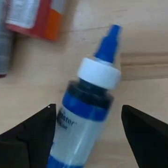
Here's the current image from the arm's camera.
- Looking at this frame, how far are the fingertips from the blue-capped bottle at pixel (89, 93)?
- 0.6 inches
